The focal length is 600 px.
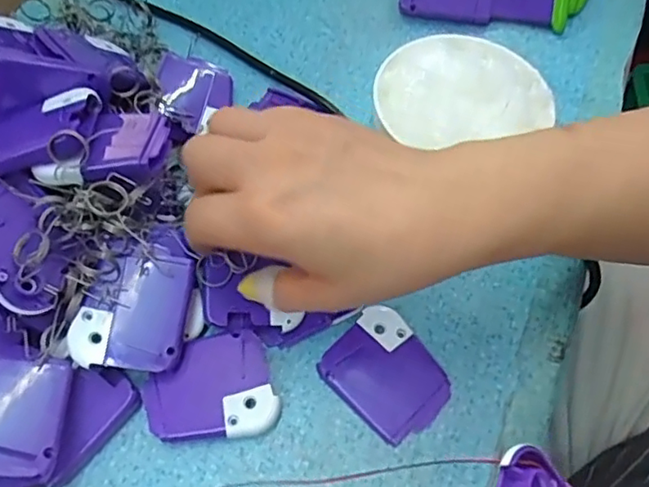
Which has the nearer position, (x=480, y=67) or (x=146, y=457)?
(x=146, y=457)

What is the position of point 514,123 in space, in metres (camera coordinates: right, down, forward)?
(0.113, -0.071, 0.356)

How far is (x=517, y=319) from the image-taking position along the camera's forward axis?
0.325 meters

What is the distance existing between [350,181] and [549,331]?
158 mm

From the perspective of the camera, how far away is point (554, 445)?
463 mm

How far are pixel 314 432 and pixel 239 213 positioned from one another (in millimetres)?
125

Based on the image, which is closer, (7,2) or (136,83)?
(136,83)

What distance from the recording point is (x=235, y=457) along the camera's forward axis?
29.0 centimetres

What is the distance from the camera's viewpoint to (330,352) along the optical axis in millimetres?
310

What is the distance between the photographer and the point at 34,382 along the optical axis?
0.900ft

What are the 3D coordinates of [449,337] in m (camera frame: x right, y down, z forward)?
(0.067, 0.051, 0.321)

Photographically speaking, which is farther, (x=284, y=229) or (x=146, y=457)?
(x=146, y=457)

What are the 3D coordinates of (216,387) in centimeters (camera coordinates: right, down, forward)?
(-5.3, 7.1, 29.3)

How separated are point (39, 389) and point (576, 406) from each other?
0.390m

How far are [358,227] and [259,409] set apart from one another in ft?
0.369

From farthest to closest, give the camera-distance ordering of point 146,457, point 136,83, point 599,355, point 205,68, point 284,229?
point 599,355 > point 205,68 > point 136,83 > point 146,457 > point 284,229

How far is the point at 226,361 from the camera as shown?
0.982ft

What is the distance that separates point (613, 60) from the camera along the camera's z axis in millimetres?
411

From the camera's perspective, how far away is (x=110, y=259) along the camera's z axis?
29.6 cm

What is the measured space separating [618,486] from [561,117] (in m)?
0.240

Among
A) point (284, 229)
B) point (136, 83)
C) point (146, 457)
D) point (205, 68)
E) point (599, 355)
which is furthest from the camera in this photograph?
point (599, 355)

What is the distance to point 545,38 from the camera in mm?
419

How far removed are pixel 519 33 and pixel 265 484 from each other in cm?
33.9
